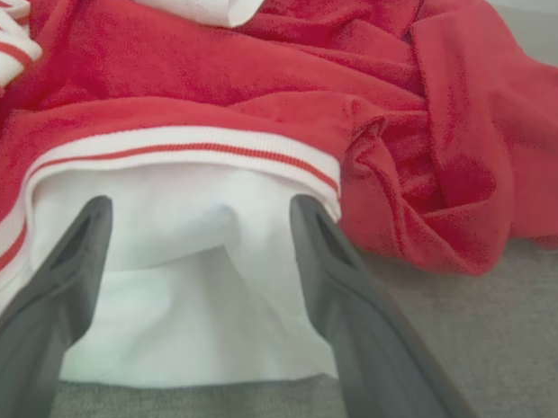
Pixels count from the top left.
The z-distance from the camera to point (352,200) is 16.7 centimetres.
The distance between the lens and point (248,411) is 13.2 centimetres.
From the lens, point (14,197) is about 11.8 centimetres away.
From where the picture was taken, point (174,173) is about 11.9 centimetres away.
